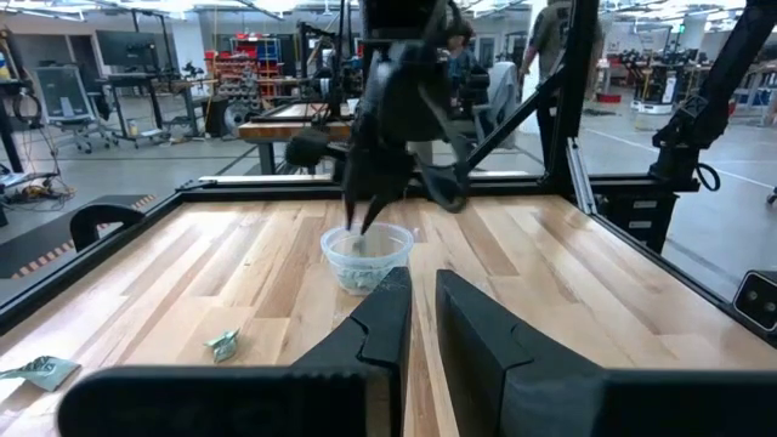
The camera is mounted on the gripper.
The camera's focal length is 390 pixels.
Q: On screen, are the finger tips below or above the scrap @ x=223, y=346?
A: above
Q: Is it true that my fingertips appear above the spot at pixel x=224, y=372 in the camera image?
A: yes
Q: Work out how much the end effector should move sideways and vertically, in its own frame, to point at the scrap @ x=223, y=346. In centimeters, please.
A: 16.7 centimeters to the left / 17.7 centimeters down
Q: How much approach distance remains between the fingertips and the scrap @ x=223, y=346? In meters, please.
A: 0.205 meters
